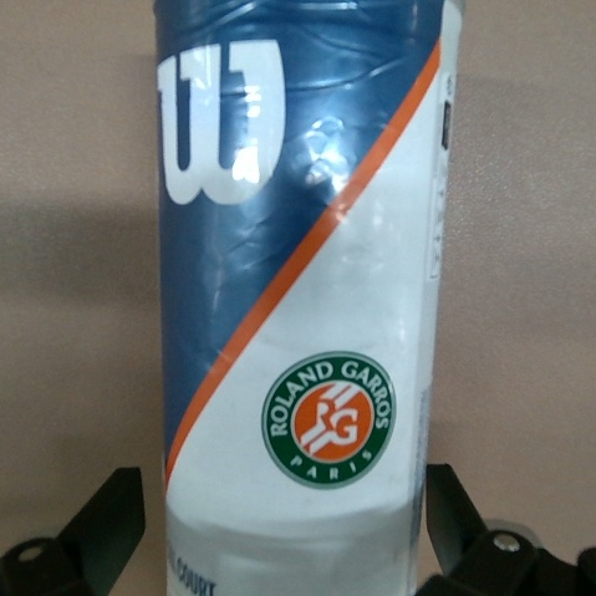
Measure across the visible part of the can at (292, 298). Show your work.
True span ≈ 6.4 cm
Opposite edges: (161, 298), (437, 298)
Span in pixels = 437 − 161 = 276 px
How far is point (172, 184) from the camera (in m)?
0.102
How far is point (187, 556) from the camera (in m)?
0.113
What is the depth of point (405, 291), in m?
0.103
